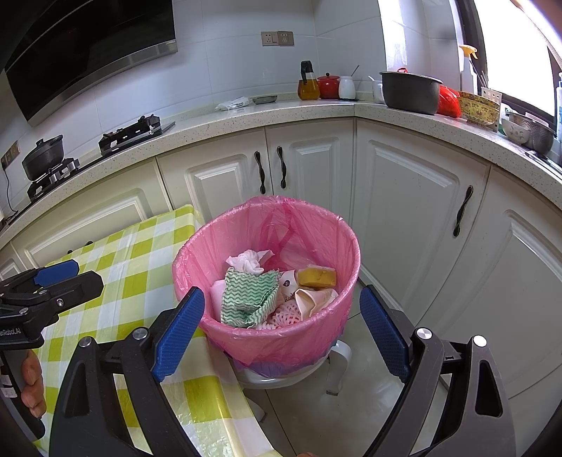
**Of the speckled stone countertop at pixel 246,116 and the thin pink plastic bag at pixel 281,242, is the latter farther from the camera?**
Nope

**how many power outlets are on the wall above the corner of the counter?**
there are two outlets side by side there.

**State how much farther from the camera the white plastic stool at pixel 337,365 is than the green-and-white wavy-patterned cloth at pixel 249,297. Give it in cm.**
The gap is 11.8 centimetres.

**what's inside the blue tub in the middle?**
the tub is pink, and it holds cloths

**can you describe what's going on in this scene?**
this is a kitchen with pale cabinets and a long curved counter holding pots, a stove and other kitchen items. in front, a round tub of cloths sits beside a checked tablecloth, and black gripper parts show at the edges of the view.

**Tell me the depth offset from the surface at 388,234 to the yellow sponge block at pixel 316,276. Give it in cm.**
I'd say -31.9 centimetres.

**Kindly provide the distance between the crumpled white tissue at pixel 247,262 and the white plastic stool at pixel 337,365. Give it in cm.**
They're about 33.0 centimetres apart.

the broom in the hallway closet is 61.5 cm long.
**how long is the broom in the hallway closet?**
the broom in the hallway closet is 61.5 cm long.

